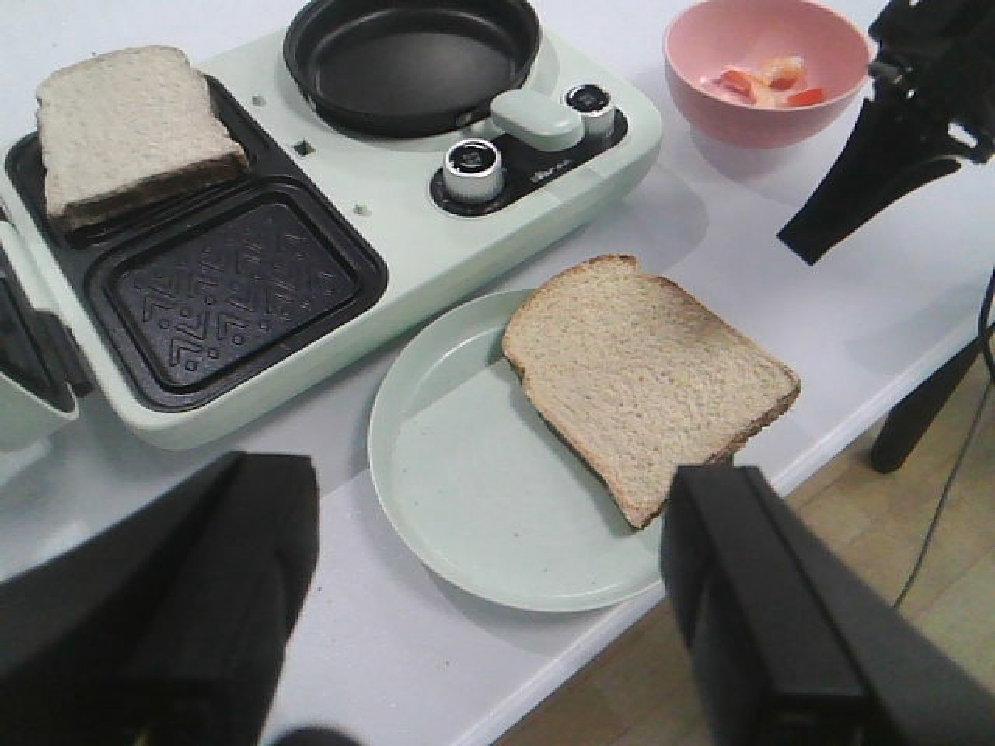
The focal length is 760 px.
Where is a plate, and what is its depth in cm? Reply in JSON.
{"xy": [485, 493], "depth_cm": 38.7}
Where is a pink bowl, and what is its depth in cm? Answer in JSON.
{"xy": [717, 34], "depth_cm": 55.3}
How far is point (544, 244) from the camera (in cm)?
45.2
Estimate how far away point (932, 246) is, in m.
0.481
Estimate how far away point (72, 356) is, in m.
0.362
